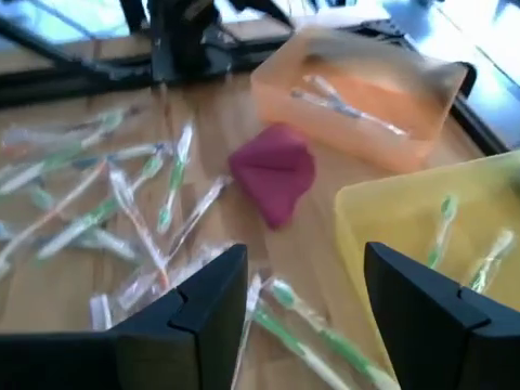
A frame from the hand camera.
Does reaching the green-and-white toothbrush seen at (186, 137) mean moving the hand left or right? left
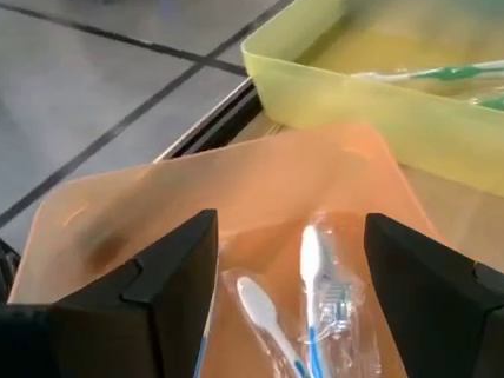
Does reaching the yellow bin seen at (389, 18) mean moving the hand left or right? right
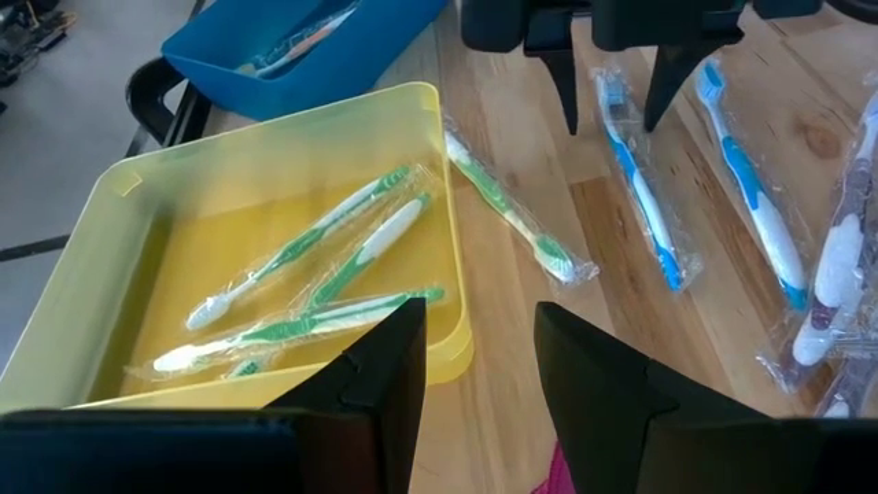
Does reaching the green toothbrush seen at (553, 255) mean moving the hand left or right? right
